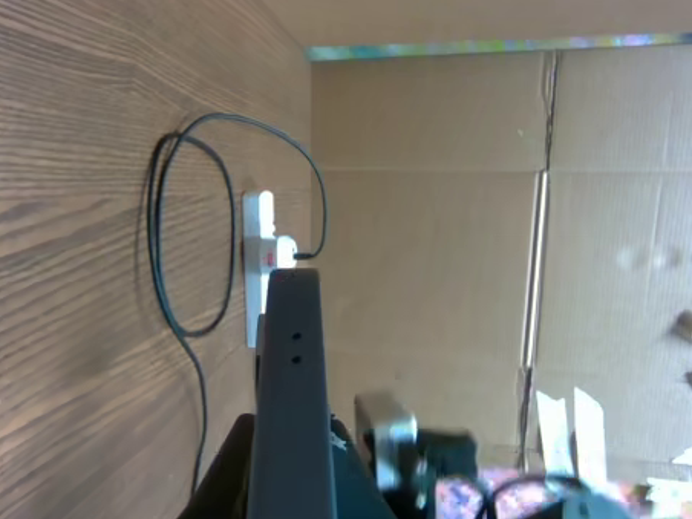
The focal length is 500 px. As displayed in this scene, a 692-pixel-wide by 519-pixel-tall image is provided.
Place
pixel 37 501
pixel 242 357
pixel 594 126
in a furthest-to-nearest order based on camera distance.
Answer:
pixel 594 126
pixel 242 357
pixel 37 501

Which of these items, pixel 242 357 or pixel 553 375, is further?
pixel 553 375

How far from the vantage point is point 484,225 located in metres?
0.969

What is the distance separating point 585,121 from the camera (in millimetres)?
916

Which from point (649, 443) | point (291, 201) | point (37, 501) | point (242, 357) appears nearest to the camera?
point (37, 501)

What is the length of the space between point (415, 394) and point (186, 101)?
2.555ft

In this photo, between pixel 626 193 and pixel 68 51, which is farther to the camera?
pixel 626 193

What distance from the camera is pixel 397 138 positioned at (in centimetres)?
97.0

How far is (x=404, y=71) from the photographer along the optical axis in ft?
3.109

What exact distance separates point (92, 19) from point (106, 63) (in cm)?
2.9

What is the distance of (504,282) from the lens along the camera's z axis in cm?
97.9

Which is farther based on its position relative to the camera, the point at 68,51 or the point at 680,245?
the point at 680,245

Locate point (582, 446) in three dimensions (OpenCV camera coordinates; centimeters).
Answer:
(45.5, 36.3, 100.3)

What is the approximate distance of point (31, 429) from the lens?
0.274 m

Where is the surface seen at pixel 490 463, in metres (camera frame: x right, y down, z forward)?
(0.292, 0.416, 1.039)

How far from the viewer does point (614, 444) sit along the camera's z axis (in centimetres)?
99.3

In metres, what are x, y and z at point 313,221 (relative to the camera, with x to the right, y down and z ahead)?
(-0.069, -0.077, 1.009)

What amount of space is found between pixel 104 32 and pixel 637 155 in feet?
2.910

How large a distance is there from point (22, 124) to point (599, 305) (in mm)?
963

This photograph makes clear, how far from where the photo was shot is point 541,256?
96.1cm

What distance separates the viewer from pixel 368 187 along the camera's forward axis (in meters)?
0.992

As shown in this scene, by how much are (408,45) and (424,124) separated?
145 millimetres

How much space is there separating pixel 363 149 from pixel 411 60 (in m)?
0.182
